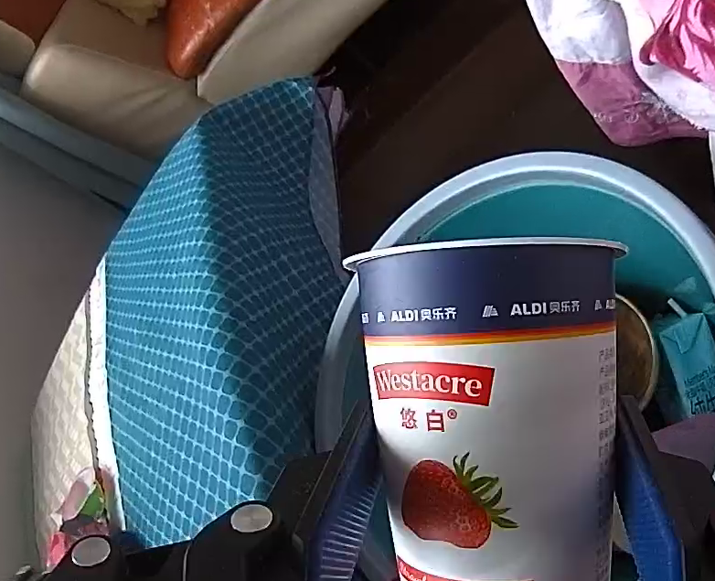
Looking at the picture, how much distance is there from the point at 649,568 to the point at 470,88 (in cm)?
108.3

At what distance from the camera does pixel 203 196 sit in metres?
0.41

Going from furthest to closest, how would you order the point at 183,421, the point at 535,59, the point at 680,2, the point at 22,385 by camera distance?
the point at 535,59
the point at 22,385
the point at 183,421
the point at 680,2

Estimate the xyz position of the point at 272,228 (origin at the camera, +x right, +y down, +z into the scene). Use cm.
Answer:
(-6.7, -4.7, 42.8)

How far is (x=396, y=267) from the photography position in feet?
0.32

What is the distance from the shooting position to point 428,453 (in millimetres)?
97

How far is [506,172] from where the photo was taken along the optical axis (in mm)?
273

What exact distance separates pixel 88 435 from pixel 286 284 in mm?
271

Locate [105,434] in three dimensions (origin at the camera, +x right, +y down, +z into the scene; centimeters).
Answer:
(-22.5, 12.2, 44.5)

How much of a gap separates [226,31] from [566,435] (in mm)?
1115

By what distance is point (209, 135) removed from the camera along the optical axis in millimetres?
473

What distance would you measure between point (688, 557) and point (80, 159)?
1.27 m

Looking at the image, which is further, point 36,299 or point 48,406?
point 36,299

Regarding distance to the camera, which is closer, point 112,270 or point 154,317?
point 154,317

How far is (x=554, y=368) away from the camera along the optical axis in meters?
0.09

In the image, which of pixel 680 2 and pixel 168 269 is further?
pixel 168 269

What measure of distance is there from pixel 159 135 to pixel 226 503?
3.432 ft

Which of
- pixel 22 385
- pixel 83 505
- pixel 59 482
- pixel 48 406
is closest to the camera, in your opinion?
pixel 83 505

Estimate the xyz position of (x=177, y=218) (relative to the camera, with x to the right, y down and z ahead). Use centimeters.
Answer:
(-14.9, -5.6, 44.1)

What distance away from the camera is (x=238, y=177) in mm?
448

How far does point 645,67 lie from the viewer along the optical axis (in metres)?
0.21

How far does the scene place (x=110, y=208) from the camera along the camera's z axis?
1293mm

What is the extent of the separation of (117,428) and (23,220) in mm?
871
